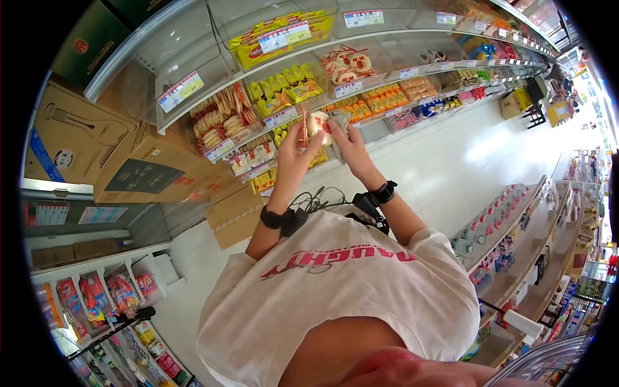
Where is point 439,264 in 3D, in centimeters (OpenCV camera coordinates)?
(20.6, 11.8, 29.5)

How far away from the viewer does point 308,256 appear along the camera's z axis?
1.092ft

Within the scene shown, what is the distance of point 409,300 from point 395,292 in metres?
0.023

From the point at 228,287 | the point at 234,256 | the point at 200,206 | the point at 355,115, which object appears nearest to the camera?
the point at 228,287

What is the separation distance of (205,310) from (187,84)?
40.6cm

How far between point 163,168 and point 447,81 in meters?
1.687

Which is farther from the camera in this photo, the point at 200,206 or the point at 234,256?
the point at 200,206

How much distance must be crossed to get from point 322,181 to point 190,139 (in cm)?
113.8

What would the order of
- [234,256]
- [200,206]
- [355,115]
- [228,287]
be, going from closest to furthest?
[228,287] → [234,256] → [355,115] → [200,206]

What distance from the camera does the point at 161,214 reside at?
1583 mm

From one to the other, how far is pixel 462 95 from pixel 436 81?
590 millimetres

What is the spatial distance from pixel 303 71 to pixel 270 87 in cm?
13.5

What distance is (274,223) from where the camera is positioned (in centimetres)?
40.6

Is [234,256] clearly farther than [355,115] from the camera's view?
No

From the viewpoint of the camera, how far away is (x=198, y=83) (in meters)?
0.288

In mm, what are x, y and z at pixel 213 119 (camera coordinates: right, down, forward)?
(-387, -275, 579)

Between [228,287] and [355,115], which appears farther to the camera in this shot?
[355,115]

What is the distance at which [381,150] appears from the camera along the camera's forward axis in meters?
1.667

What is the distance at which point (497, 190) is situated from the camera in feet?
5.284

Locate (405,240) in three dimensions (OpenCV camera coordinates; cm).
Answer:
(20.0, 10.2, 44.5)

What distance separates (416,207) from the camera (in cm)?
182.7

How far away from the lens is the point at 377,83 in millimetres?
657

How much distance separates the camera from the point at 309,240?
408 mm
